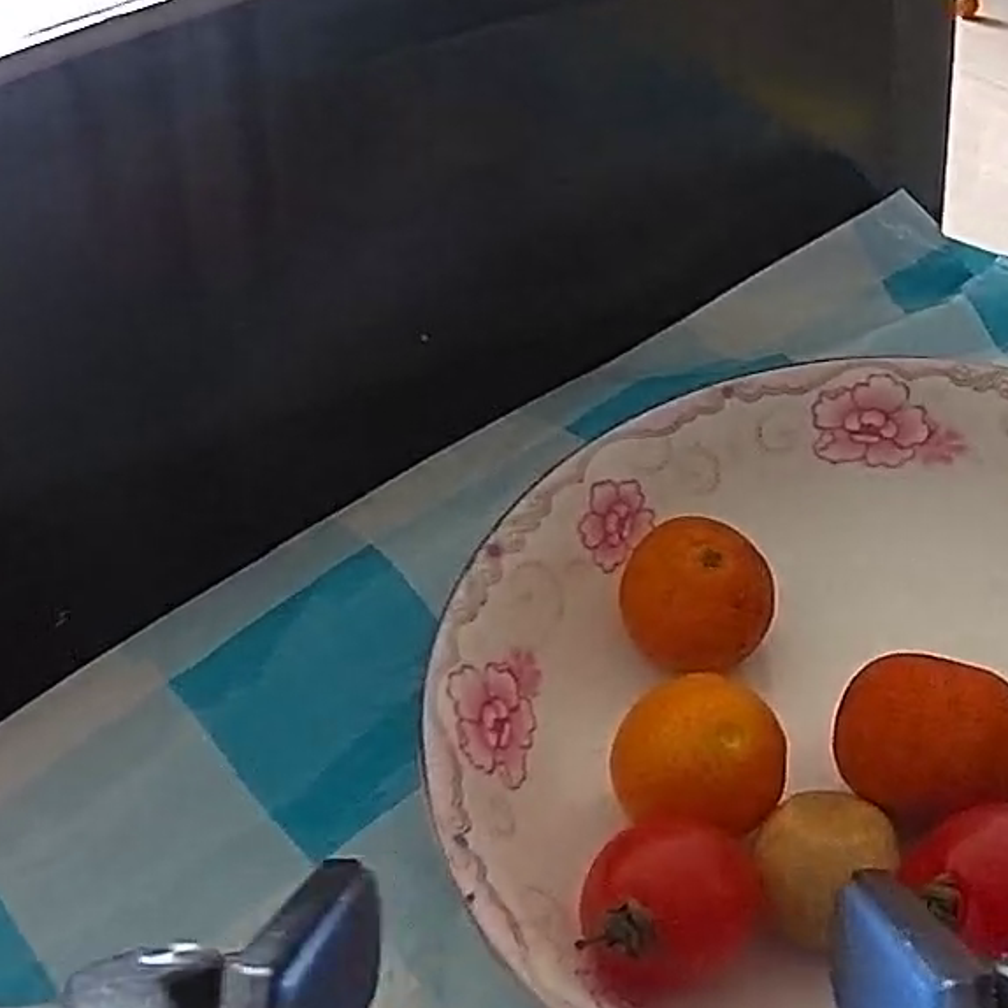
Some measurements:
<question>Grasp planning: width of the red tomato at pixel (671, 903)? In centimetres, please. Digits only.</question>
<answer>3.1</answer>
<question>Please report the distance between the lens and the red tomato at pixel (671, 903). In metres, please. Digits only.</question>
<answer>0.199</answer>
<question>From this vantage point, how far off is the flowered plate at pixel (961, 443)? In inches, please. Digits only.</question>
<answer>11.2</answer>
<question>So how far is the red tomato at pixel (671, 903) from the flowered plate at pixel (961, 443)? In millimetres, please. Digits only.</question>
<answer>137</answer>
